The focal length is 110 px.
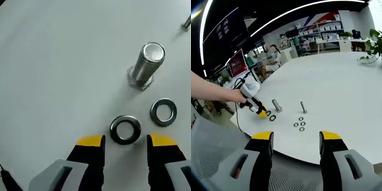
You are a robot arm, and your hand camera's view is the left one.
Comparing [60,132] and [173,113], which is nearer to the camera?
[173,113]

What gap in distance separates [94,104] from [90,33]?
4.33 inches

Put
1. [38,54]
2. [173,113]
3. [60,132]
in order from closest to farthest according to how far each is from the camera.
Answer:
[173,113] → [60,132] → [38,54]

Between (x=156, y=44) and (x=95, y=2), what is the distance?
0.19m

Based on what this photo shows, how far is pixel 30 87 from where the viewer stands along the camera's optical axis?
170 millimetres

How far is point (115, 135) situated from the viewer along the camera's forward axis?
0.13 m

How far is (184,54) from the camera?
0.409 ft

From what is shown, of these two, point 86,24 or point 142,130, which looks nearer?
point 142,130

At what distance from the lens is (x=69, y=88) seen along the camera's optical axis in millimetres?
154

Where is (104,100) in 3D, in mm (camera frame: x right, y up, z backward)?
(12, -6, -141)

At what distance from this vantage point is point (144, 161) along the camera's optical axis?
12.0 cm

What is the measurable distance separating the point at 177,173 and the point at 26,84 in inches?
8.72

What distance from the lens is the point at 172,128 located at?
0.12m

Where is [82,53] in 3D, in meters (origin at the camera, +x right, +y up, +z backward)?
(-0.020, 0.060, -0.157)

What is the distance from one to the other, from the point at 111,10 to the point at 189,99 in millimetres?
197

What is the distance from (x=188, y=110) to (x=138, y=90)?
7.8 cm

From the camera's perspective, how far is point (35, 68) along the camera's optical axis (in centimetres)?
17.4

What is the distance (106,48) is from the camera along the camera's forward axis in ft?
0.49

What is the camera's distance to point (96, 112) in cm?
14.1

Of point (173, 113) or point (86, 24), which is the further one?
point (86, 24)

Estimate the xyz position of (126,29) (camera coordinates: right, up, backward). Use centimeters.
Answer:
(4.3, 10.2, -14.9)

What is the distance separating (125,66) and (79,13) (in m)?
0.14

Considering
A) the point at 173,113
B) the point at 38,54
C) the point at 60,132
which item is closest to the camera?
the point at 173,113
